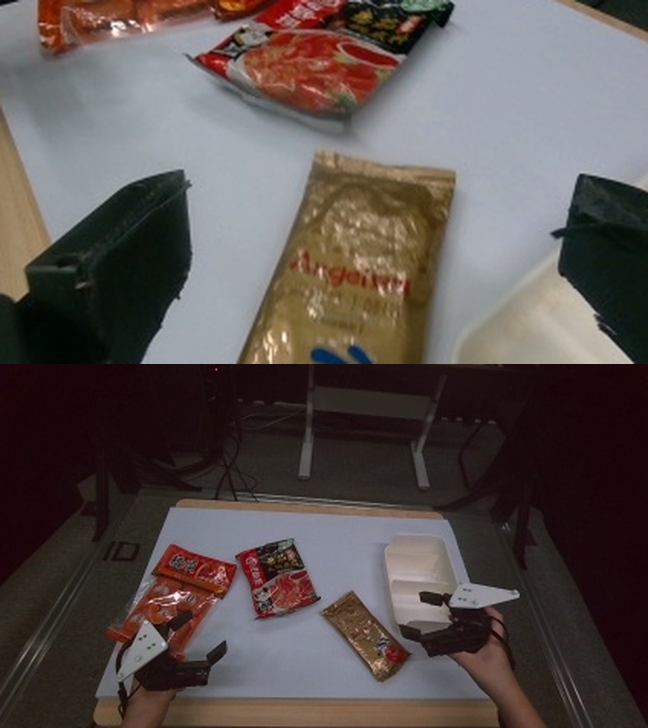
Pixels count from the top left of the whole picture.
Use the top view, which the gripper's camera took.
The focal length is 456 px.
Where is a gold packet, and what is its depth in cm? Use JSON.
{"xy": [347, 291], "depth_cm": 24.0}
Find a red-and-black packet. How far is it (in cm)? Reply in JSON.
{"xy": [333, 43], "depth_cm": 37.0}
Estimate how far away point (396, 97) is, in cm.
37.6
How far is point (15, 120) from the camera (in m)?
0.380
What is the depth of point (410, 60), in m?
0.409
